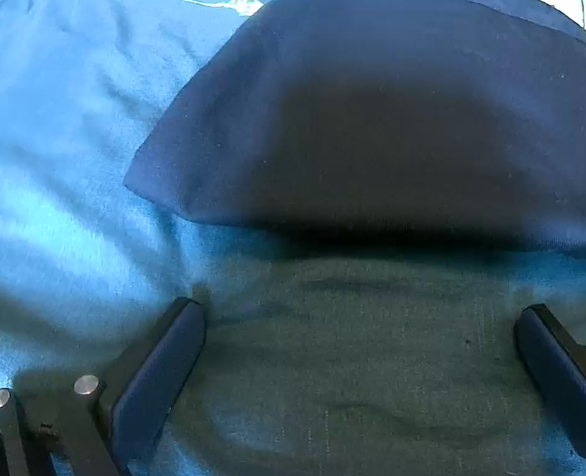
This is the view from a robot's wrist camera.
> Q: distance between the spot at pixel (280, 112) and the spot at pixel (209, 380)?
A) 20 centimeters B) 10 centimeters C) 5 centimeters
B
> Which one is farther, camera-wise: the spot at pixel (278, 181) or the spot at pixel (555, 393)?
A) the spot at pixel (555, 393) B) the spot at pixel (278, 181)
B
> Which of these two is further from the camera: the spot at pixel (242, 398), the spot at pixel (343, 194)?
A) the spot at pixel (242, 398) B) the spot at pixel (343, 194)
B
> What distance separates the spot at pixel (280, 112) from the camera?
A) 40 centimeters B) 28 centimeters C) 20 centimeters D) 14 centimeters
D
